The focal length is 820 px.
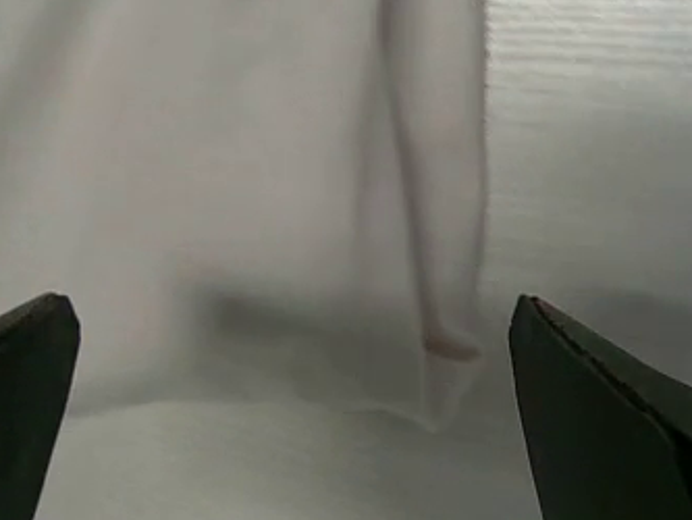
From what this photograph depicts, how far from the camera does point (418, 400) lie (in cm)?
22.3

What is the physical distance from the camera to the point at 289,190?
0.224m

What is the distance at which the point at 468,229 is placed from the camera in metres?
0.209

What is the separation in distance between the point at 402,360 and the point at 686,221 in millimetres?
80

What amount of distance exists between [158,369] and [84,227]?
4.9cm

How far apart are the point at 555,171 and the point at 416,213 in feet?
0.121

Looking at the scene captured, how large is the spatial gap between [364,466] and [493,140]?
0.321 feet

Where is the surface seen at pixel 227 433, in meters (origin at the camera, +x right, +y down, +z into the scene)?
(-0.036, 0.052, 0.246)

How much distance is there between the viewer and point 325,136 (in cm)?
21.8

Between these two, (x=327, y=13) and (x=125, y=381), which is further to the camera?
(x=125, y=381)

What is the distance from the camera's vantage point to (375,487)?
0.762 feet

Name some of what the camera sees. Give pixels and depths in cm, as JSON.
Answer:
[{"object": "hem", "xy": [285, 321], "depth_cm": 23.2}]

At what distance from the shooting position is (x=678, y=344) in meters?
0.197

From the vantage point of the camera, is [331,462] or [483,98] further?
[331,462]

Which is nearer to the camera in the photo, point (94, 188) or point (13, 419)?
point (13, 419)

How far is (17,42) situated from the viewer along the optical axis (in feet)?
0.806

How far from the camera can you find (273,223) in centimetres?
22.8

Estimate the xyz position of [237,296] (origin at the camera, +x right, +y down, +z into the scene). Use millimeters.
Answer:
(-31, 10, 236)
